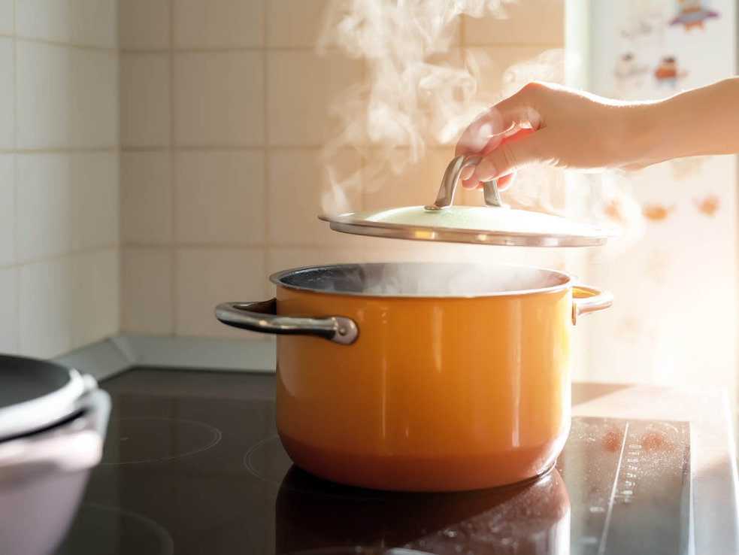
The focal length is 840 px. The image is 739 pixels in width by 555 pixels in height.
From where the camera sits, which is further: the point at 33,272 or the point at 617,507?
the point at 33,272

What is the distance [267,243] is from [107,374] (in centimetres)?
30

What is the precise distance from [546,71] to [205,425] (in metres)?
0.65

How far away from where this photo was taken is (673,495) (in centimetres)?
71

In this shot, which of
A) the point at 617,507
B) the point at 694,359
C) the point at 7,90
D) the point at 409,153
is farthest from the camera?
the point at 694,359

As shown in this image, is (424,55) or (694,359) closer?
(424,55)

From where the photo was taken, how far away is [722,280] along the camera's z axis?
168 cm

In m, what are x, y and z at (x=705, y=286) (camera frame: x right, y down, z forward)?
(0.68, 0.02, 1.69)

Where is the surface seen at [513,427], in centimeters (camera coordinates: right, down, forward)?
(12, 12, 69)

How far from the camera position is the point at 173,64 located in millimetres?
1253

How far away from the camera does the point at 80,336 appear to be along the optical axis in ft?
3.96

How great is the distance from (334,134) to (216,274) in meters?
0.28

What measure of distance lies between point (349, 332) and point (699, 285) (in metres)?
1.23

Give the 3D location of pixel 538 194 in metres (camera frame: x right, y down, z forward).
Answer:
(0.23, -0.11, 1.15)

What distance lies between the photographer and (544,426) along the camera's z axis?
0.71 meters

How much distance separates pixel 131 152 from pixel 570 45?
678 mm

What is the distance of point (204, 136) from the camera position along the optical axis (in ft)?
4.11

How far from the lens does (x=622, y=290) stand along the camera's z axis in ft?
5.67

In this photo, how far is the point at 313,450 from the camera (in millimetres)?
712

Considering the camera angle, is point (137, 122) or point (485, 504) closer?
point (485, 504)

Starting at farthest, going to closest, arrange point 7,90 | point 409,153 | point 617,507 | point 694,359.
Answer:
point 694,359 → point 409,153 → point 7,90 → point 617,507

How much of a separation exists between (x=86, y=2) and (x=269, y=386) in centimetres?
60

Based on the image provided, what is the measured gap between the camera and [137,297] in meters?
1.30
